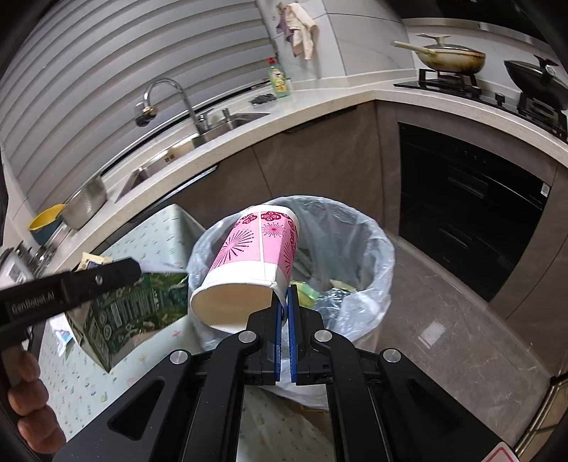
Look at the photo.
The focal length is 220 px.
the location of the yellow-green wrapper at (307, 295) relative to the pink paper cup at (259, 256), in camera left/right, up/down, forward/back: 5.0cm to the right, 8.3cm down and 23.2cm forward
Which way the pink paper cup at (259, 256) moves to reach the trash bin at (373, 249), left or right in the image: right.
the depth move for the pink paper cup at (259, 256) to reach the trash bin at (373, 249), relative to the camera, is farther
